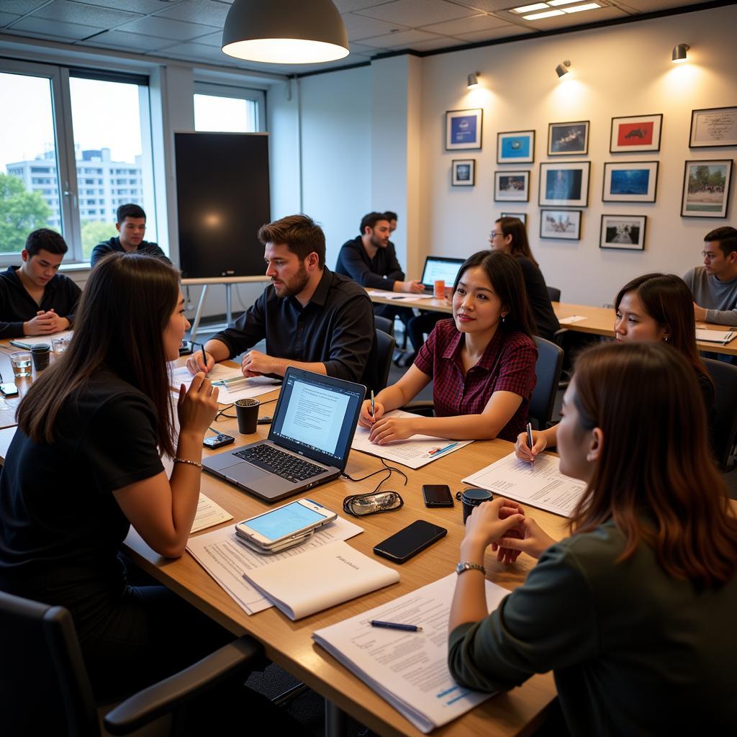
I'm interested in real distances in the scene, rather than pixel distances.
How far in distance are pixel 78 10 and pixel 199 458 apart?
4.58 metres

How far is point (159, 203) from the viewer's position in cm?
679

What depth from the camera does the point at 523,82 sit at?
5750 mm

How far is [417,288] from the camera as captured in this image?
5.27 m

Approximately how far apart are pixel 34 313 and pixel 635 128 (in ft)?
15.0

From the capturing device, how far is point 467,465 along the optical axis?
1.79 meters

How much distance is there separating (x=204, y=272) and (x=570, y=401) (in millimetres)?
5297

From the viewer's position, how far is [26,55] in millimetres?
5684

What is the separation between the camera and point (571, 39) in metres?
5.38

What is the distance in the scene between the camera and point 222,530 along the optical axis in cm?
144

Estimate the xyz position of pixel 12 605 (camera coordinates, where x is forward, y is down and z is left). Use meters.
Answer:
(0.92, 0.33, 0.50)

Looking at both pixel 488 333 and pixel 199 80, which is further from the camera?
pixel 199 80

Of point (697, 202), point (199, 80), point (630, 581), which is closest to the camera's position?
point (630, 581)

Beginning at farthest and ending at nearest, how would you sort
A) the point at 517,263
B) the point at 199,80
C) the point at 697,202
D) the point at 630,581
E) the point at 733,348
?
the point at 199,80 > the point at 697,202 > the point at 733,348 > the point at 517,263 > the point at 630,581

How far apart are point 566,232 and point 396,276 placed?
1549 mm

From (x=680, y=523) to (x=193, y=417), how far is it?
3.30 ft

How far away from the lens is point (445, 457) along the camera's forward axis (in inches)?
72.9

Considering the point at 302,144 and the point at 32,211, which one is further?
the point at 302,144

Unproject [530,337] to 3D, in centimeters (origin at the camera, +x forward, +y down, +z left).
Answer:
(216, -10, -53)

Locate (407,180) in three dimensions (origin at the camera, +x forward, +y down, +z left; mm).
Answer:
(6512, -1877, -391)

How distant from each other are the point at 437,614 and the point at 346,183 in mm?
6539

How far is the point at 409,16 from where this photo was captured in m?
4.95
